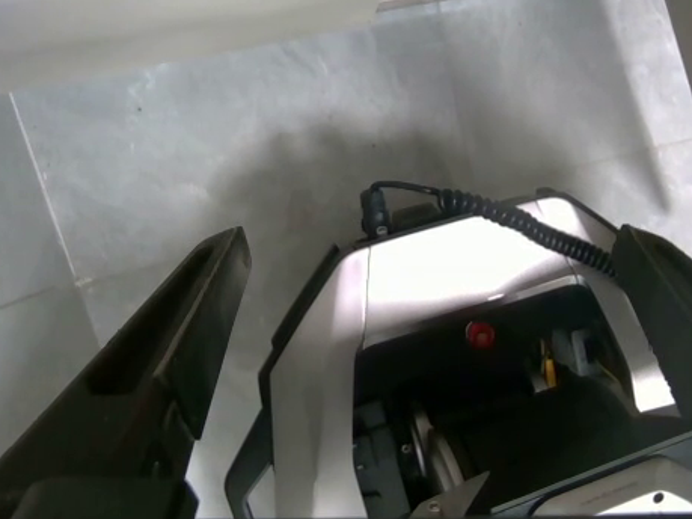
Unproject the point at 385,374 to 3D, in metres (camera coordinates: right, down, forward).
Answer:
(0.041, 0.116, 0.492)

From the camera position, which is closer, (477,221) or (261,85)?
(477,221)

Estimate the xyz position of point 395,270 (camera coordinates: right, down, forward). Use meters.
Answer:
(0.049, 0.011, 0.465)

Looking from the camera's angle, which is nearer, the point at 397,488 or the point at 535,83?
the point at 397,488

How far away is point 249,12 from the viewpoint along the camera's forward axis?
436 mm

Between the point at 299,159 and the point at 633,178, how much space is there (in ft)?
1.702

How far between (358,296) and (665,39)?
0.620m

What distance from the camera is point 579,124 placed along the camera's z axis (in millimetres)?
695

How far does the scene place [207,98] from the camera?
64.0 centimetres

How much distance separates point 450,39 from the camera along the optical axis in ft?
2.121

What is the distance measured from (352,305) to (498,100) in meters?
0.398

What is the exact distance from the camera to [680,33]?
575mm

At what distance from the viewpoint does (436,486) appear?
1.291 feet

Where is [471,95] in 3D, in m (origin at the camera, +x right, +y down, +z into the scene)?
(0.175, -0.228, 0.668)

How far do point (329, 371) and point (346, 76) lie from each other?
1.276 ft

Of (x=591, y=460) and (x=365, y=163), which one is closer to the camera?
(x=591, y=460)

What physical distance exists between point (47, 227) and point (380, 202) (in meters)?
0.422

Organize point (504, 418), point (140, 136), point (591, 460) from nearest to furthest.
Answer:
point (591, 460) → point (504, 418) → point (140, 136)

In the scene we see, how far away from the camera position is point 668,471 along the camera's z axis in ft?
0.993

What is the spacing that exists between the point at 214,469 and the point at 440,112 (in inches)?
24.47

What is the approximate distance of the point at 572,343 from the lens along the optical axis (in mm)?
511

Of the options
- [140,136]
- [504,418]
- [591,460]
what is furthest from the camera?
[140,136]

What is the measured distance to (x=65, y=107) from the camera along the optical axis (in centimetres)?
62.4
